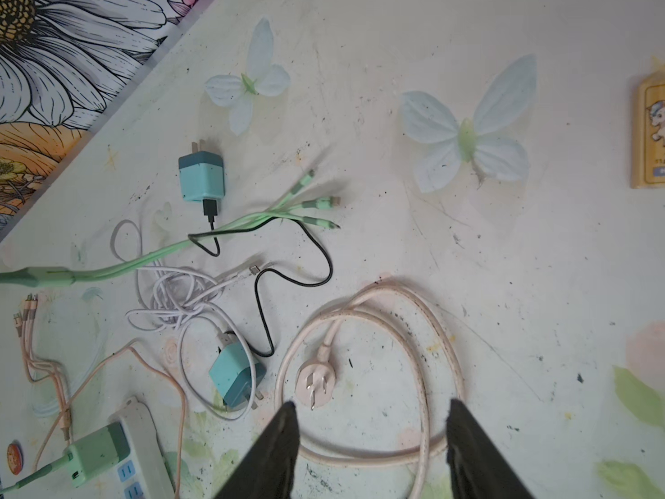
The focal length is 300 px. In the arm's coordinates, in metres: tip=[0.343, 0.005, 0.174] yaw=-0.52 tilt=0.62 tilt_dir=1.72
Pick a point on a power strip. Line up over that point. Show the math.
Power strip: at (141, 472)
Where the gripper would land: (451, 312)
Error right in the image ≈ -0.346 m
Error up in the image ≈ -0.192 m
Image right, in the arm's axes = (cos(yaw), sin(yaw)) = (cos(-0.52), sin(-0.52)) = (0.868, -0.497)
Image up, in the arm's axes = (-sin(yaw), cos(yaw)) = (0.497, 0.868)
Move = error right * image right + error up * image up = -0.346 * (0.868, -0.497) + (-0.192) * (0.497, 0.868) = (-0.396, 0.005) m
Target = tip + move = (0.343, 0.005) + (-0.396, 0.005) = (-0.053, 0.010) m
Length of the move = sqrt((-0.396)^2 + 0.005^2) = 0.396 m
Lined up to begin with (within 0.02 m)? 0.396 >= 0.02, so no
